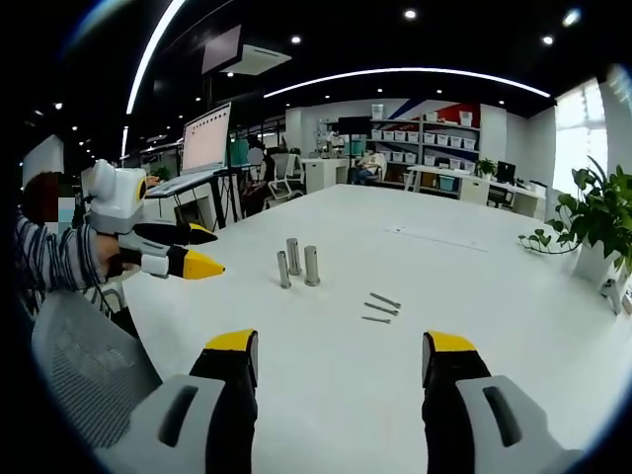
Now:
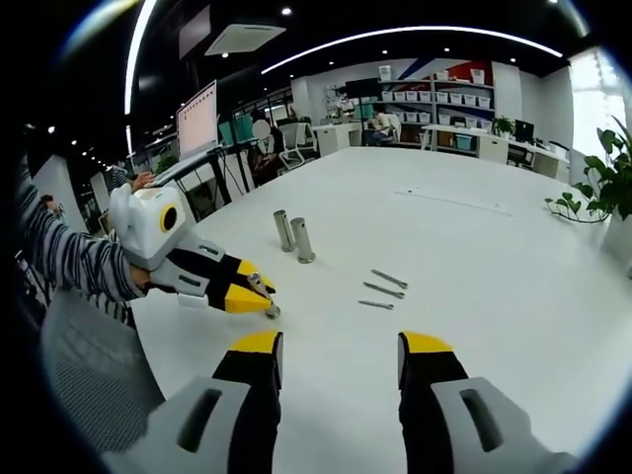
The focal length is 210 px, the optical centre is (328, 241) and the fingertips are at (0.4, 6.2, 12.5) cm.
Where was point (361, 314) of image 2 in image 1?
[363, 329]
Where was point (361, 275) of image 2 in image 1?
[362, 296]
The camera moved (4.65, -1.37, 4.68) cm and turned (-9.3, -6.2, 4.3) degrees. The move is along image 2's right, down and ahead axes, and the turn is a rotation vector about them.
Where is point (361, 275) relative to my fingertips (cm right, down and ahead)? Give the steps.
Match in image 1: (362, 296)
Lens distortion: small
Corrected for the turn = (362, 296) rotated by (9.3, 6.2, -4.3) degrees = (387, 258)
Shift in x = 387 - 361 = 26 px
Pixels from centre = 387 - 328 = 59 px
Depth = (focal length * move right - pixels from centre * move ahead) / shift = (210 * 4.65 - 59 * 4.68) / 26 = (976.5 - 276.12) / 26 = 700.38 / 26 = 26.9 cm
Right of the camera ~ 4.4 cm
Down from the camera ~ 4.4 cm
From the fingertips = (right, down, depth) - fingertips = (4.4, 4.4, 26.9) - (0.4, 6.2, 12.5) = (4.0, -1.8, 14.4) cm
Between the fingers? no
